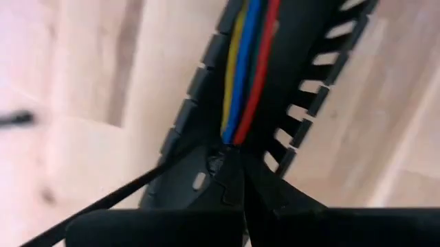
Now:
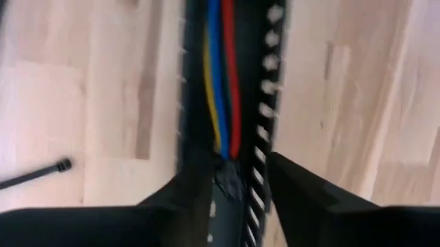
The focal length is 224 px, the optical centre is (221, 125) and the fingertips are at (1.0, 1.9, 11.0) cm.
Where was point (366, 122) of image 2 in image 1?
[392, 119]
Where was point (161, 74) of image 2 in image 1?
[148, 25]
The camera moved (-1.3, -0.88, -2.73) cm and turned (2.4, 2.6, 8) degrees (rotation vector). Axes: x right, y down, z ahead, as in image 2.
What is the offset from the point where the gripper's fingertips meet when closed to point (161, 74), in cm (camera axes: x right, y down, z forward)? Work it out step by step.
Same point in image 1: (148, 25)
Lens distortion: small
Without the rotation = (148, 25) rotated by (-2.4, -2.6, -8) degrees = (125, 46)
Disparity in x = 125 − 161 = -36 px
Pixels from centre = 125 − 221 = -96 px
Depth = (focal length × move right − pixels from centre × move ahead) / disparity = (224 × (-1.3) − (-96) × (-2.73)) / (-36) = (-291.2 − 262.08) / (-36) = -553.28 / (-36) = 15.4 cm
Right of the camera = (x − centre x) × depth / focal length = (161 − 221) × 15.4 / 224 = -4.1 cm
Down from the camera = (y − centre y) × depth / focal length = (74 − 125) × 15.4 / 224 = -3.5 cm
From the fingertips = (right, down, depth) − fingertips = (-4.1, -3.5, 15.4) − (1.0, 1.9, 11.0) = (-5.1, -5.4, 4.4) cm
If I closed now, would that point be between the fingertips? no
